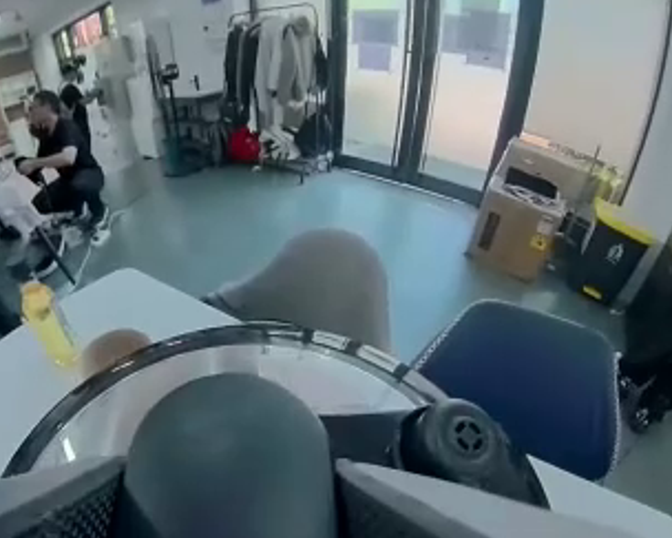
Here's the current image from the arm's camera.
**Question:** Which is at less depth: the spot at pixel (264, 58) or the spot at pixel (160, 176)?
**Answer:** the spot at pixel (264, 58)

**Question:** Could you estimate how far the spot at pixel (253, 140) is from the camera?
**Answer:** 13.3 feet

**Question:** please estimate depth for the spot at pixel (345, 147)
**Answer:** 13.7 feet

**Question:** Between the spot at pixel (520, 233) and the spot at pixel (261, 204), which is nearer the lens?
**Answer:** the spot at pixel (520, 233)

